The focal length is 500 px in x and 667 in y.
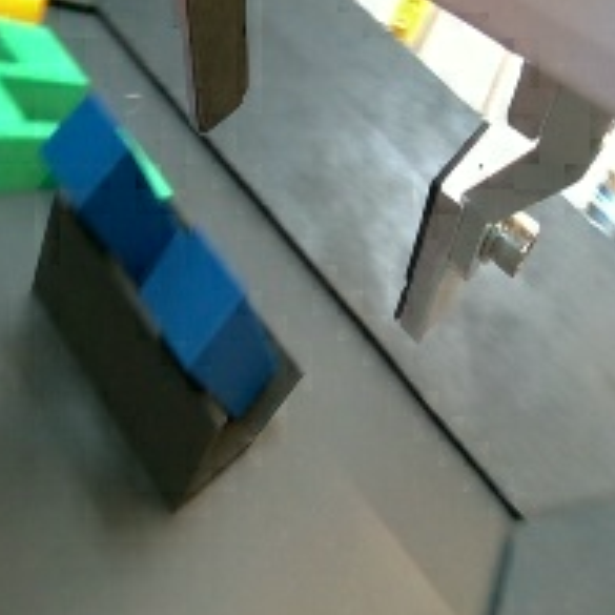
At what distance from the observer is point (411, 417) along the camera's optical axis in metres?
0.389

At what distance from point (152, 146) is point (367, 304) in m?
0.210

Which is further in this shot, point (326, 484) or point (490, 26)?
point (326, 484)

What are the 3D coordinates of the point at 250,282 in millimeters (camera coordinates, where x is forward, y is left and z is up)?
(374, 43, 15)

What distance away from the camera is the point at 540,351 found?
0.415 meters

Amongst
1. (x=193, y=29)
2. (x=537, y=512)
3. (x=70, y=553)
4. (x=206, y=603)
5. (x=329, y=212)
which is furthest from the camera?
(x=329, y=212)

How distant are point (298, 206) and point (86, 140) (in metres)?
0.264

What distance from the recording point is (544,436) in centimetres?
39.8

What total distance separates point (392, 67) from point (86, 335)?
0.370 m

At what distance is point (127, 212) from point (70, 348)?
0.065 metres

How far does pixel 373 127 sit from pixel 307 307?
0.519 ft

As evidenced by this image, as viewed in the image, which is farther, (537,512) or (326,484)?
(537,512)

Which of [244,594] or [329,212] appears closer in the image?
[244,594]

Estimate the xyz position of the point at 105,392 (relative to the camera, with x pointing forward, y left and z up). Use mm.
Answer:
(233, 97, -31)

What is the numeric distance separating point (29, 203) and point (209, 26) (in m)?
0.204

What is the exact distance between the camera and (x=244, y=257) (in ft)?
1.281

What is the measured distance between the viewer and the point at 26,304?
0.243m

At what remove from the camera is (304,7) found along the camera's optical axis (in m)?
0.506

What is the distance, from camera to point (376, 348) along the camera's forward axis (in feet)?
1.387

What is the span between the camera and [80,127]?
0.200m

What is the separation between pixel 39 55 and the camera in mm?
334

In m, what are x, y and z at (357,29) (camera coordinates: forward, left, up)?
(0.499, -0.051, 0.212)

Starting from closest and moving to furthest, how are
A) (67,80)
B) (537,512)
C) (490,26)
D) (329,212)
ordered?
1. (490,26)
2. (67,80)
3. (537,512)
4. (329,212)
